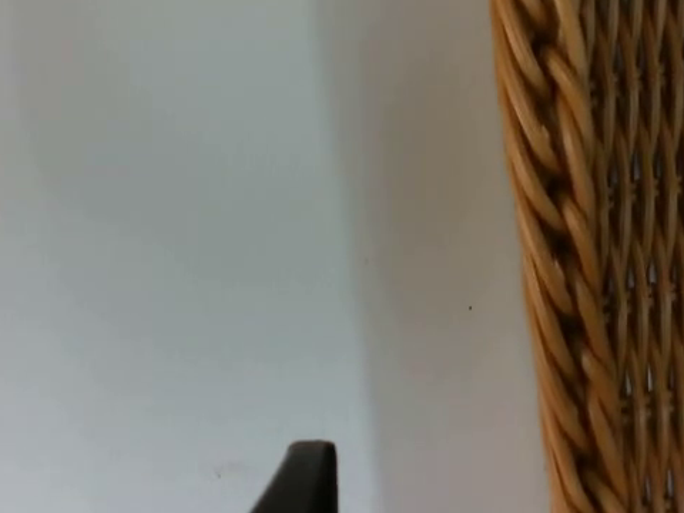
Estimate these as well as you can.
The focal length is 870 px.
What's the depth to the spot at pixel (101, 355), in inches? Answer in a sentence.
The spot at pixel (101, 355) appears at a camera distance of 8.2 in.

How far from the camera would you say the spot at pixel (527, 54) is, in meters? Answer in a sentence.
From where the picture was taken, the spot at pixel (527, 54) is about 0.156 m away.

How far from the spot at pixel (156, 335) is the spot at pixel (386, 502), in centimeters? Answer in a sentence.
A straight line from the spot at pixel (386, 502) to the spot at pixel (156, 335) would be 7.0 cm long.

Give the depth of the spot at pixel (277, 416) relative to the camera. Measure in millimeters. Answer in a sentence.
The spot at pixel (277, 416) is at a depth of 212 mm.

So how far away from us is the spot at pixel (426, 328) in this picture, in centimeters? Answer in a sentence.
The distance between the lens and the spot at pixel (426, 328) is 21.5 cm.

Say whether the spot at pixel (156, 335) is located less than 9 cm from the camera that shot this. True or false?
false

